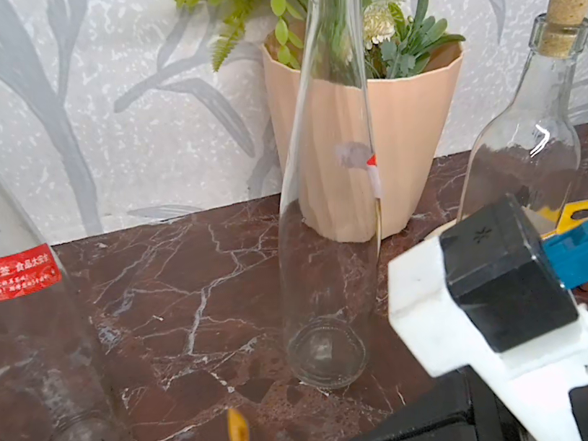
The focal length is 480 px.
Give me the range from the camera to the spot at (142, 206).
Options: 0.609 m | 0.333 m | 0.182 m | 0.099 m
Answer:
0.609 m
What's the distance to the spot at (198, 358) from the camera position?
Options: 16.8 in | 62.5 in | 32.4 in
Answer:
16.8 in
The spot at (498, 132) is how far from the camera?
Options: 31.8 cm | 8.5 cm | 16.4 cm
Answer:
31.8 cm
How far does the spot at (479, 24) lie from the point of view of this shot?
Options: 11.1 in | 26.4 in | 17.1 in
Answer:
26.4 in
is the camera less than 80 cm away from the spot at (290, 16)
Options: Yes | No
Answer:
Yes
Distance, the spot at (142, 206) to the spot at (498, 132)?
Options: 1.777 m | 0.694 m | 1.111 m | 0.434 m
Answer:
0.434 m
